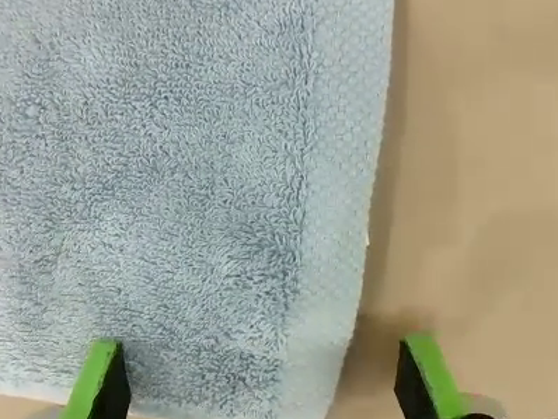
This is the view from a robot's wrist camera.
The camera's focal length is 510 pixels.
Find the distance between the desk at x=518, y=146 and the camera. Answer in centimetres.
13.5 cm.
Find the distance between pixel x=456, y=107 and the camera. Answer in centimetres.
13.1 cm.
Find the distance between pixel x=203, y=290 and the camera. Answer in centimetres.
14.0 cm.
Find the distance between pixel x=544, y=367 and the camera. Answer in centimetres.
15.5 cm.
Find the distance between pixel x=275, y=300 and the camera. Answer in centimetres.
14.2 cm.
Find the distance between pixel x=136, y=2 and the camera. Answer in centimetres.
11.9 cm.
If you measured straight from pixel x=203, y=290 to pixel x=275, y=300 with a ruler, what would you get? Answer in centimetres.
2.0 cm.
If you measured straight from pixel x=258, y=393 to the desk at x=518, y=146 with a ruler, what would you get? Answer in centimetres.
10.7 cm.
